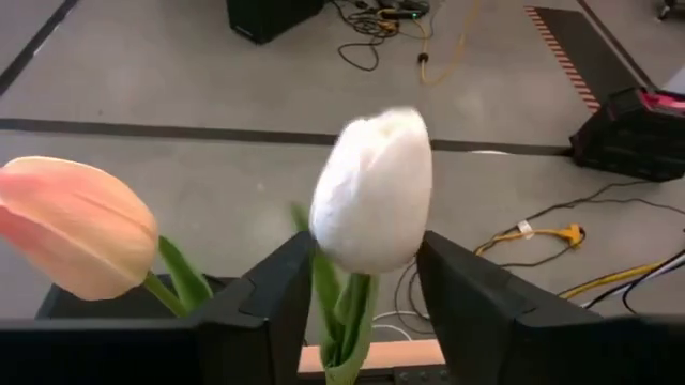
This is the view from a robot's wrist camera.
(1) Pulling a string tight with the white tulip at x=375, y=198 as the anchor and the peach tulip at x=75, y=225 as the far end, which way does it stretch in the image, left or right?
Solution: Left
(2) To push the peach tulip at x=75, y=225 away from the white tulip at x=375, y=198, should I put my hand on the left or right side of the peach tulip at x=75, y=225, as seen from the camera?
Solution: Right
